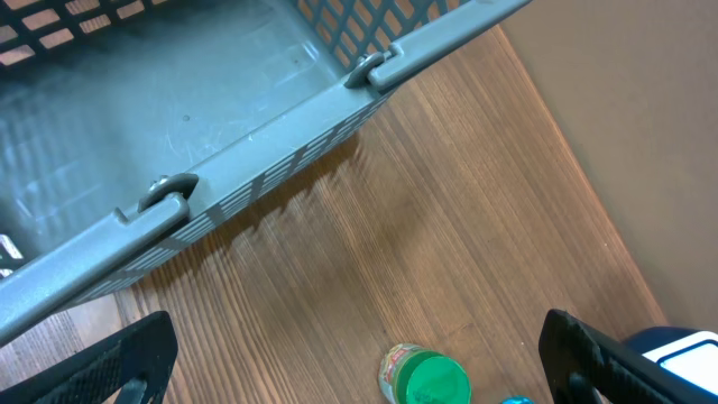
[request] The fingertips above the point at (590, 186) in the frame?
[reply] No.
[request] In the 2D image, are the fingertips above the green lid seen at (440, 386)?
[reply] Yes.
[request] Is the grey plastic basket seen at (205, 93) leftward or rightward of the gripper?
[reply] Left.
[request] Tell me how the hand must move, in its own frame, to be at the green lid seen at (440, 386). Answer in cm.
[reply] Right: 7.5 cm; down: 22.7 cm; forward: 15.5 cm.
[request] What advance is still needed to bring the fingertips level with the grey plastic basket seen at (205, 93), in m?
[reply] 0.331 m.
